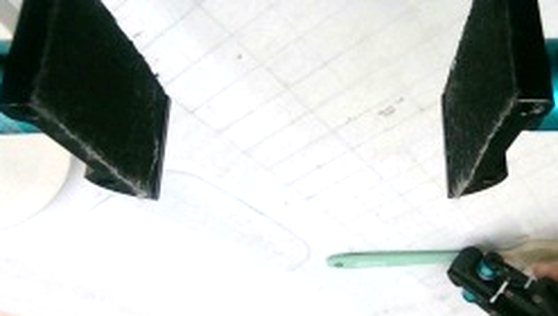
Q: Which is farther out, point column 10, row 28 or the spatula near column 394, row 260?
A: the spatula near column 394, row 260
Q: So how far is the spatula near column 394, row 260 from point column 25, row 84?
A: 338 millimetres
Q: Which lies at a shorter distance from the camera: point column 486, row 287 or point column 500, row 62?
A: point column 500, row 62
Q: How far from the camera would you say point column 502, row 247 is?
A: 373 millimetres
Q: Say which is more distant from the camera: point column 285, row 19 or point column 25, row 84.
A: point column 285, row 19
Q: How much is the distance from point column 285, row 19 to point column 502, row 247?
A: 268 millimetres
